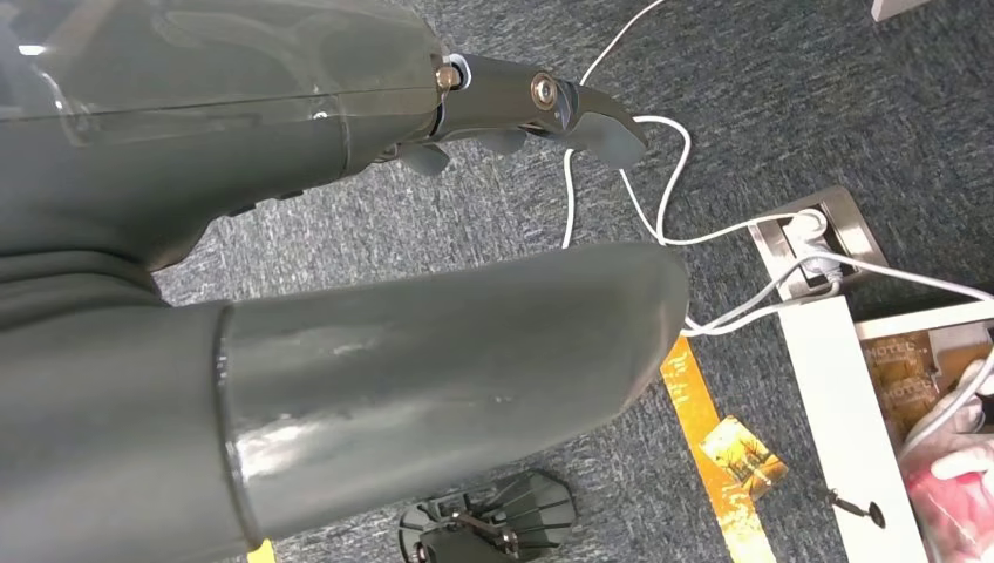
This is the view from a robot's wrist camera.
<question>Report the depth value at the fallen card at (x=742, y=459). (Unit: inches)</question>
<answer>22.3 inches.</answer>
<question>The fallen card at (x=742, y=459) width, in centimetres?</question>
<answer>5.2 centimetres.</answer>
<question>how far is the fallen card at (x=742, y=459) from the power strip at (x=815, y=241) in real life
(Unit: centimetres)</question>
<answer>26.1 centimetres.</answer>
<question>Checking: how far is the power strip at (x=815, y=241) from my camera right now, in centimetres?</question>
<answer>57.0 centimetres.</answer>
